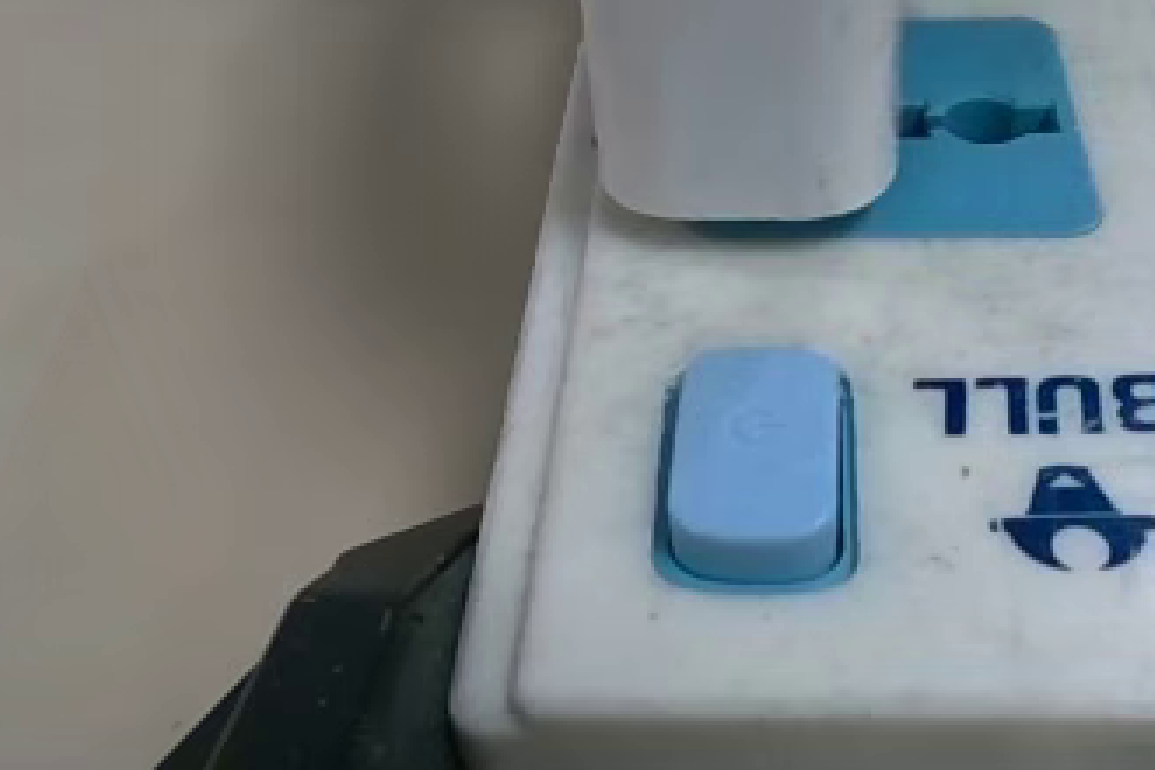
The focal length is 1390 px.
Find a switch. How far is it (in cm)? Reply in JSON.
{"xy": [750, 474], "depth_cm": 8.8}
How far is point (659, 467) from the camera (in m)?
0.093
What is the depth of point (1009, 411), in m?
0.096
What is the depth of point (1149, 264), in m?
0.107
